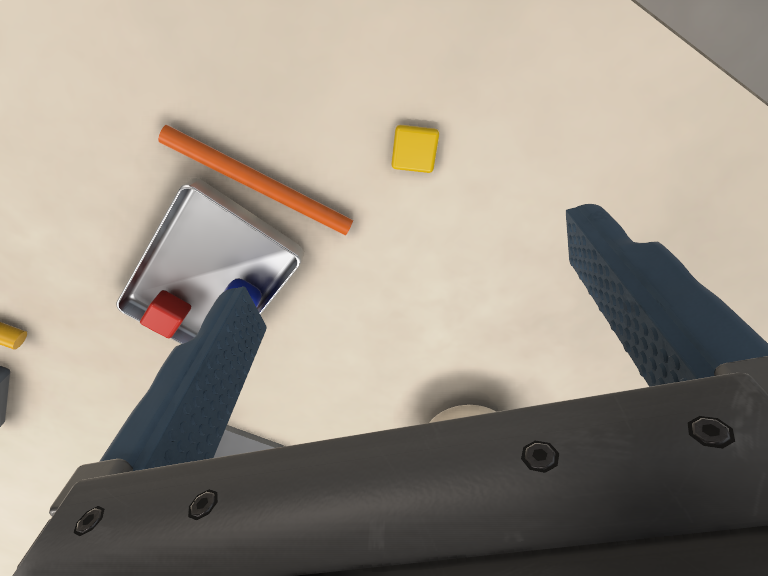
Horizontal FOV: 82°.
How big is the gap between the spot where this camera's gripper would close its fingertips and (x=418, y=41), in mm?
248

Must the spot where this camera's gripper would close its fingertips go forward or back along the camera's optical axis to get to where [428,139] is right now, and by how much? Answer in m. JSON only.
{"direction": "forward", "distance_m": 0.201}

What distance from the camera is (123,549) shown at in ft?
0.214

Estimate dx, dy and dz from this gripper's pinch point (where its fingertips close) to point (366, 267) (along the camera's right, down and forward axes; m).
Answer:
(-0.023, -0.015, 0.279)

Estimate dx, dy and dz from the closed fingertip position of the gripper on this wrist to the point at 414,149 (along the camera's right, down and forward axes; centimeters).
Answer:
(1.9, -10.8, 20.5)

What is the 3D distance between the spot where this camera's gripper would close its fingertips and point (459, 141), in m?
0.247

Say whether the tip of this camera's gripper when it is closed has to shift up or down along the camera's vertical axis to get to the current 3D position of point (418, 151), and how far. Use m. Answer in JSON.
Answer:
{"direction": "up", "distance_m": 0.106}

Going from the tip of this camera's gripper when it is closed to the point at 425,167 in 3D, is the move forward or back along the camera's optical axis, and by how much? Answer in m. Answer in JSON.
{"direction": "forward", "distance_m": 0.213}

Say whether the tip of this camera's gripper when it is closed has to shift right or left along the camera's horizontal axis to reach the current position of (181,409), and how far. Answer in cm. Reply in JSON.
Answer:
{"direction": "left", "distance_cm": 5.8}

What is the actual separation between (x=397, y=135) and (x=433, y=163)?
1.48 inches

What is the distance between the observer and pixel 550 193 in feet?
1.268

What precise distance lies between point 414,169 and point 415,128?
0.033 metres

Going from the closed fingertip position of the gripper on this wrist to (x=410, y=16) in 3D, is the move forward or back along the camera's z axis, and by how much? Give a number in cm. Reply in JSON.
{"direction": "forward", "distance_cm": 16.4}

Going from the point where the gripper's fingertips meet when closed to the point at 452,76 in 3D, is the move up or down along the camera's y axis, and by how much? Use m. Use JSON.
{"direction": "up", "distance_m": 0.157}

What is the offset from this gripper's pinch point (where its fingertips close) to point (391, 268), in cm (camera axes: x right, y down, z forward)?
(0.1, -1.4, 27.9)

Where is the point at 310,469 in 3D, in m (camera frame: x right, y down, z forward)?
(-0.011, 0.028, 0.068)

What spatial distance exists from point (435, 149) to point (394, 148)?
1.31 inches

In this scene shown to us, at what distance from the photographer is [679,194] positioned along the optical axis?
383mm

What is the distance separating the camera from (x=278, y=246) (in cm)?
42.1

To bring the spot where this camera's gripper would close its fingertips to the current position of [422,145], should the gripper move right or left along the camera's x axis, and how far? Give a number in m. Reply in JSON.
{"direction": "right", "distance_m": 0.025}
